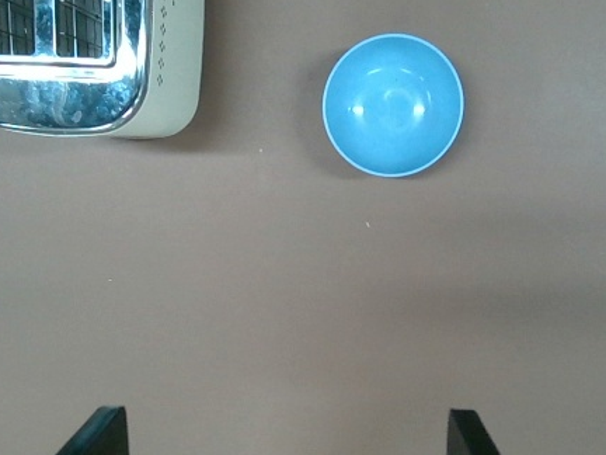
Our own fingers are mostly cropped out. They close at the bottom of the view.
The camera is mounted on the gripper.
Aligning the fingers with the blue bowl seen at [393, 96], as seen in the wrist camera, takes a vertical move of 6.7 inches up.
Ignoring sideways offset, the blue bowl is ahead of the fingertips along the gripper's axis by 16.0 inches.
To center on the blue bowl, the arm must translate right.
